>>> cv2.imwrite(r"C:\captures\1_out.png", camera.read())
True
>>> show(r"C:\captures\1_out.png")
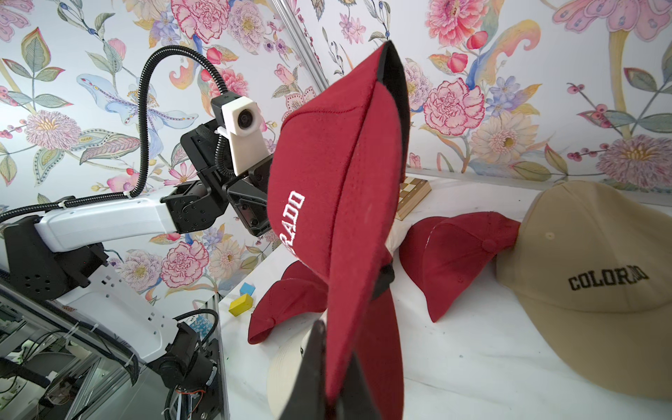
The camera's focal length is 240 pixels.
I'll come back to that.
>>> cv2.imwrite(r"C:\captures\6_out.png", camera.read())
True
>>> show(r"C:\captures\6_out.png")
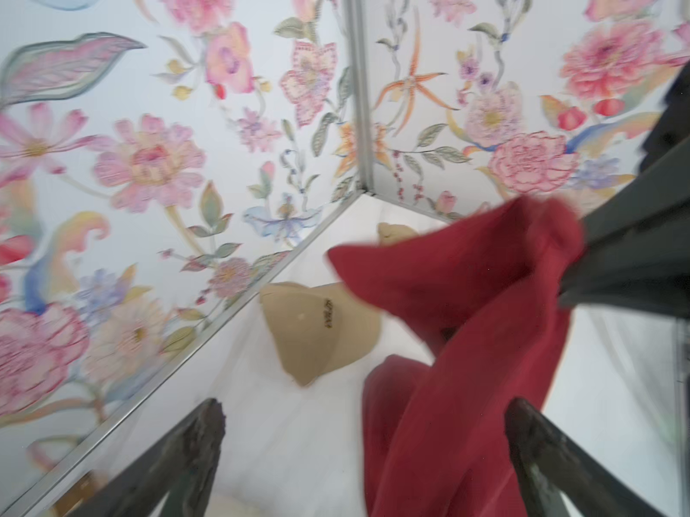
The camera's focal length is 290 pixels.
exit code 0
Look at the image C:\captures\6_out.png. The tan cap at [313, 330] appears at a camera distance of nineteen inches.
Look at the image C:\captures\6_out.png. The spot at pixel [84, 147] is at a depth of fifteen inches.
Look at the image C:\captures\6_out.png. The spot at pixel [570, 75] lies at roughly eighteen inches from the camera.
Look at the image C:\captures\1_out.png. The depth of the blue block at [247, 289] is twenty-nine inches.
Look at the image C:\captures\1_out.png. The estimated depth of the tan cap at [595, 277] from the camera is ten inches.
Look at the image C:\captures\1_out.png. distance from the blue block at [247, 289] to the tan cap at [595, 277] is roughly twenty-nine inches
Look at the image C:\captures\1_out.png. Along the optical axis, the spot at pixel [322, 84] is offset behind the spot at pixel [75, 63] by eleven inches.
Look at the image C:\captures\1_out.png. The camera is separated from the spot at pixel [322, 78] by thirty-four inches.
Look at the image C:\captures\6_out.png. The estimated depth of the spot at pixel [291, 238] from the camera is thirty inches.
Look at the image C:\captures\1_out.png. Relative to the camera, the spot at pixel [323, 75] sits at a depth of thirty-four inches.
